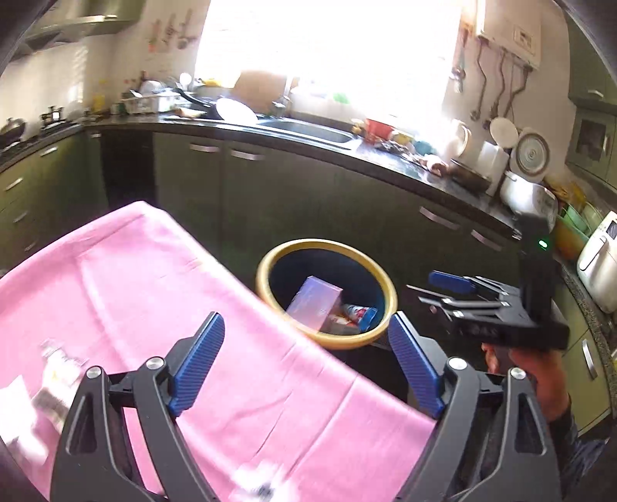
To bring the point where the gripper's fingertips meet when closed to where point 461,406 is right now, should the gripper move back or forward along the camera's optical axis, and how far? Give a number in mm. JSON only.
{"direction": "back", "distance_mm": 82}

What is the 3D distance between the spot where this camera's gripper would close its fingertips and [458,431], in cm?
10.0

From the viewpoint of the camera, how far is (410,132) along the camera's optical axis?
0.981 meters

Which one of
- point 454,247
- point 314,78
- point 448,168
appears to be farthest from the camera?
point 314,78

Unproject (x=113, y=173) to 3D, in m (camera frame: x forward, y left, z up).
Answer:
(0.972, 1.105, 0.461)

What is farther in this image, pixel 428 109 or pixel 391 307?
pixel 428 109

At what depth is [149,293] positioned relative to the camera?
22.9 centimetres

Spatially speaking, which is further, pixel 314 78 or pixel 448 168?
pixel 314 78

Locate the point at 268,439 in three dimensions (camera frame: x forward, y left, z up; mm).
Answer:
(146, 30, -149)

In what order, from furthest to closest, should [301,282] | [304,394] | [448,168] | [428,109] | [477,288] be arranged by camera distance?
1. [428,109]
2. [448,168]
3. [301,282]
4. [477,288]
5. [304,394]

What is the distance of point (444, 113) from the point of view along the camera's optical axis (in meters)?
0.824

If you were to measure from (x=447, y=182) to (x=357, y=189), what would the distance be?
1.114ft

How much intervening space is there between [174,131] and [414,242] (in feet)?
3.071

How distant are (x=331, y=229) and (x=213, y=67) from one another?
4.388ft

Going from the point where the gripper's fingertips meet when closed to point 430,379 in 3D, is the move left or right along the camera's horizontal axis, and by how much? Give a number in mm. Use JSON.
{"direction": "right", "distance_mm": 45}

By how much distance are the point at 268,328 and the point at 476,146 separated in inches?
46.56

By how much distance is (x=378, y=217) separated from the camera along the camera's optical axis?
0.667m

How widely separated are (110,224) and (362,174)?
59.7 cm

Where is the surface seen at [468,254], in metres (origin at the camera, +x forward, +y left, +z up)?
(0.616, -0.509, -0.001)

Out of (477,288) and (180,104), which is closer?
(477,288)

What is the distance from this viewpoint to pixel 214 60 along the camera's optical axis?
107.0 centimetres

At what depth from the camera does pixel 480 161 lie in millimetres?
800

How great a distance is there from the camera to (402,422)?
0.170m

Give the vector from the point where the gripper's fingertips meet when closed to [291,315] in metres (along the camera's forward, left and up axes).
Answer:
(0.190, 0.020, -0.050)

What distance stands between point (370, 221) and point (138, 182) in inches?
42.81

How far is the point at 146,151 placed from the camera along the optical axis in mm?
813

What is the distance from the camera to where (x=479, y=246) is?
589 millimetres
